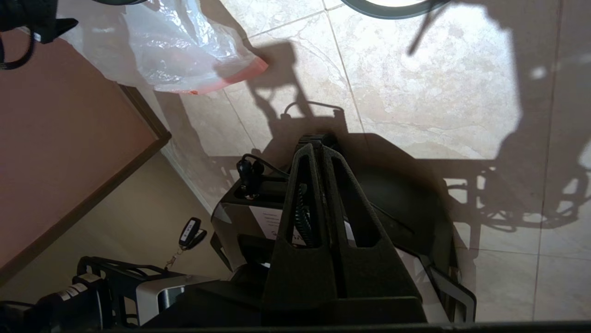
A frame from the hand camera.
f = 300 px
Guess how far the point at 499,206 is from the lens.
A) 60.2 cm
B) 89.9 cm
A)
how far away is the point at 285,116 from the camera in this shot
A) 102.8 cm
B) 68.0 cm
B)
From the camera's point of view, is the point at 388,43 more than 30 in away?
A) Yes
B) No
B)
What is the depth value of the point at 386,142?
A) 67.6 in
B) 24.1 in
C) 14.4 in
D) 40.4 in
B)
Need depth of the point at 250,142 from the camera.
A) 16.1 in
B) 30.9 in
B)
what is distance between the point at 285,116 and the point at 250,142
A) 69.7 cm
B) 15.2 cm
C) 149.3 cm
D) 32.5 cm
B)
